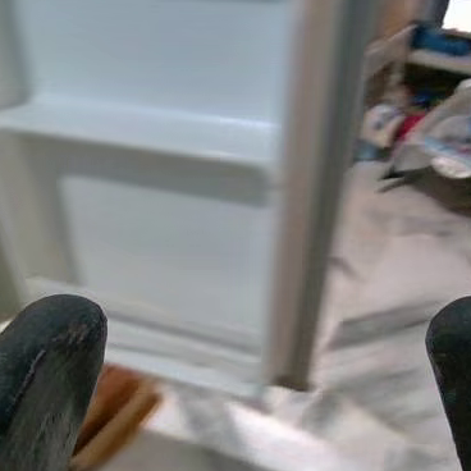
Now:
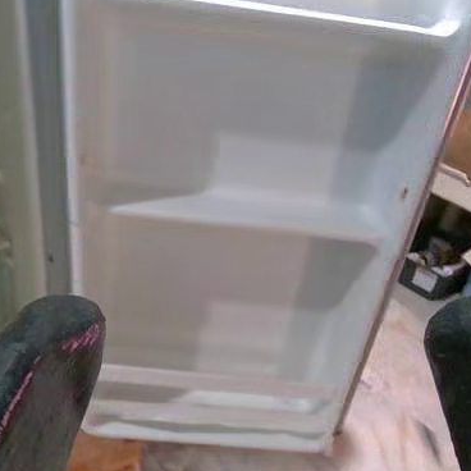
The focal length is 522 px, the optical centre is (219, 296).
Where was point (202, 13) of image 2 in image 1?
out of view
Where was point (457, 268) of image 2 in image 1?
hidden
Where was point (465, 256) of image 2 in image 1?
hidden
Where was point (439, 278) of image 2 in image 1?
hidden
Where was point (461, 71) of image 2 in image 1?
out of view
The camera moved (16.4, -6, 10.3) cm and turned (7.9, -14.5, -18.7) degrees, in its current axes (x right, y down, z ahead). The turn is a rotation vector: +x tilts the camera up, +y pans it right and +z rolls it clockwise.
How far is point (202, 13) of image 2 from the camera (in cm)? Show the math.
In image 1: out of view, so can't triangulate
Depth ≈ 45.3 cm
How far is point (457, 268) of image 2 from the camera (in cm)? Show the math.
In image 1: hidden, so can't triangulate
Depth ≈ 156.1 cm
